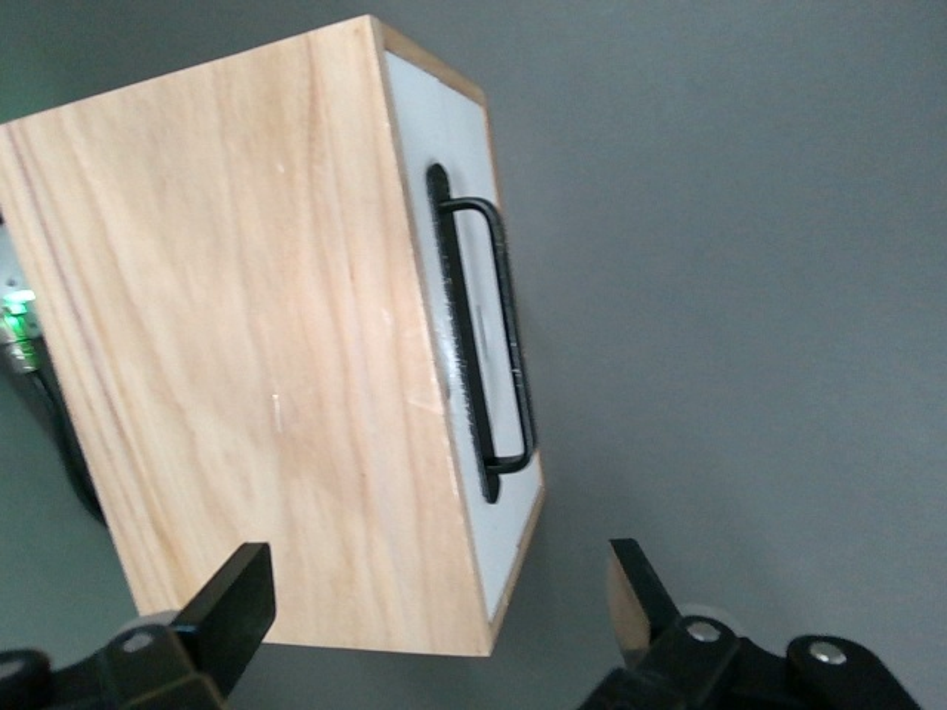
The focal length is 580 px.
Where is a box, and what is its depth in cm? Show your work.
Position in the image: (253, 385)
Opposite edges: (215, 61), (392, 652)
Span in the image = sqrt((392 - 215)^2 + (652 - 61)^2) = 617 px
Physical span ≈ 34.7 cm
Depth = focal length * physical span / span in the image = 580 * 34.7 / 617 = 32.6 cm
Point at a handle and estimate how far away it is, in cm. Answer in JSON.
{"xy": [512, 335], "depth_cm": 33.1}
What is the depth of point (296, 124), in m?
0.280
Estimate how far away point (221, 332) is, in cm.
32.2
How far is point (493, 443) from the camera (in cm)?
36.5
